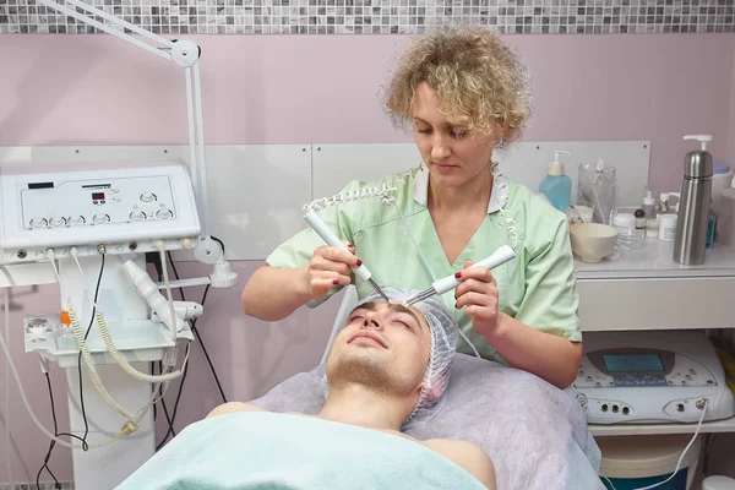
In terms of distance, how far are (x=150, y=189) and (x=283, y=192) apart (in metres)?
0.42

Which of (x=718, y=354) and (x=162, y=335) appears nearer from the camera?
(x=162, y=335)

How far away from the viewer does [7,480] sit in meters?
2.64

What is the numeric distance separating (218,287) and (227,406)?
0.76 metres

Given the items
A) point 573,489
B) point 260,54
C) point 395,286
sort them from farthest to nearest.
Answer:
1. point 260,54
2. point 395,286
3. point 573,489

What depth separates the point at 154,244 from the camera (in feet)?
6.95

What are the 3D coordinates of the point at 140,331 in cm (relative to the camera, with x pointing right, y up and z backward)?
(-51, -19, -214)

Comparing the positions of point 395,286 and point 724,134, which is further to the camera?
point 724,134

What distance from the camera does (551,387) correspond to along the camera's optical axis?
179 cm

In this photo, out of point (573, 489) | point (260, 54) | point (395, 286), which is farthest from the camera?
point (260, 54)

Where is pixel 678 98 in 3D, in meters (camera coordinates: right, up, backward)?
(0.82, 0.39, -2.54)

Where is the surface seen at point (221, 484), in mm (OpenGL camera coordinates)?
(-205, -336, -1347)

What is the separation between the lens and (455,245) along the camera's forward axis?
1918 millimetres

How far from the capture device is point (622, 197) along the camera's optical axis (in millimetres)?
2580

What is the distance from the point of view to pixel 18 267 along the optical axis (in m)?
2.19

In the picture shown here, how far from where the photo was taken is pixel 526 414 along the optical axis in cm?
165

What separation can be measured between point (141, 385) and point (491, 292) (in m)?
0.94

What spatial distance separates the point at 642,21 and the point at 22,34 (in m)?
1.56

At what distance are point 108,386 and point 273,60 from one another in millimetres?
892

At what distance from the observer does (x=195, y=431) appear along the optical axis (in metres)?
1.47

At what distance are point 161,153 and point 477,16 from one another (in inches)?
34.5

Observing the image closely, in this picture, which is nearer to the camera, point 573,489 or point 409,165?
point 573,489

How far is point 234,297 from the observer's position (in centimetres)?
257
